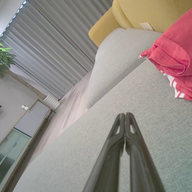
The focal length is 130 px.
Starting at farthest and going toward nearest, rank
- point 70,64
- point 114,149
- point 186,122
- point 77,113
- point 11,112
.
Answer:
point 70,64
point 11,112
point 77,113
point 186,122
point 114,149

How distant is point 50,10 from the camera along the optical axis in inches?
136.39

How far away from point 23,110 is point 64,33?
211.2 cm

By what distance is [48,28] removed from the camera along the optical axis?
143.69 inches

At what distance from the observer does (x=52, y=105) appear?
3586mm

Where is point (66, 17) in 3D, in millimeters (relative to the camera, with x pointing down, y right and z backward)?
(-1881, -686, -3499)

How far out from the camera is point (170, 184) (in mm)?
122

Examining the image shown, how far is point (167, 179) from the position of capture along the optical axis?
0.417 feet

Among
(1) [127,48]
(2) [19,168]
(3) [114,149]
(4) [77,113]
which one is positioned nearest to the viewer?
(3) [114,149]

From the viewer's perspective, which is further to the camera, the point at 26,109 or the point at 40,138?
the point at 26,109

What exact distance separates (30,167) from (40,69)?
3937mm

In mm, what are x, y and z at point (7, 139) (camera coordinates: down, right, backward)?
(659, -1317, -2197)

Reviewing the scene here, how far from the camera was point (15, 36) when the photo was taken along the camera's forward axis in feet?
12.476

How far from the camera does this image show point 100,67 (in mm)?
925

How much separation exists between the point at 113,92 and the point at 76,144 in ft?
0.583

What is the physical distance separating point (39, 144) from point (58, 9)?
304.8cm

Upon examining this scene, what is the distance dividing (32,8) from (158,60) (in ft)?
13.597

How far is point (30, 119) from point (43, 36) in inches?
86.24

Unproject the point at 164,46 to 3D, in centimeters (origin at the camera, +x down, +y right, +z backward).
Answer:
(-7.8, 10.3, -19.1)

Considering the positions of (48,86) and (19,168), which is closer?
(19,168)

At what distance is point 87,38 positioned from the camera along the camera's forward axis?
3.653 metres

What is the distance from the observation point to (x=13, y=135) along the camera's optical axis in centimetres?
230.6

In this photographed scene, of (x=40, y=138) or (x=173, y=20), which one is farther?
(x=40, y=138)
